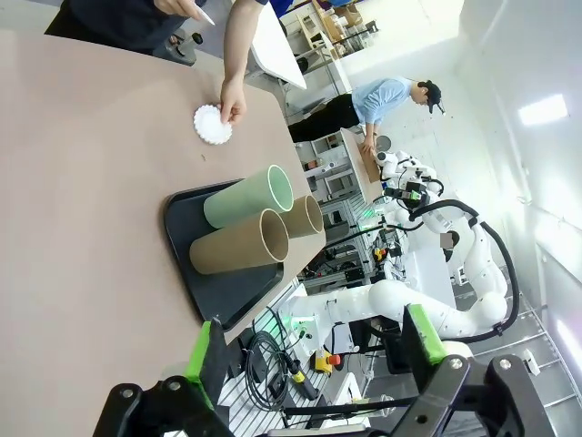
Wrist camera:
Prompt: How much is the distance from pixel [370, 35] to pixel [557, 320], in m? A rough figure will do.
Response: 5.2 m

Prompt: Let me know the depth of pixel [257, 344]. Use m. A rough figure will do.
Response: 0.9 m

Prompt: what depth is pixel [557, 320] at
Use m. A rough figure will do.
Response: 3.3 m

Prompt: Camera-to-pixel [370, 35] range, in m? A rough figure will do.
Response: 4.6 m

Prompt: How far apart, point to point, are pixel [252, 308] and pixel [537, 289], in m? A rough figure will do.
Response: 5.2 m

Prompt: I'd like the distance from the camera to pixel [252, 308]. Use m. A rough figure will do.
Response: 0.7 m

Prompt: distance from camera to pixel [357, 278], in m? A rough figure will do.
Response: 2.7 m

Prompt: Please estimate how far pixel [513, 339] lies from pixel [357, 278]. Use m. A rough figure will do.
Response: 2.9 m

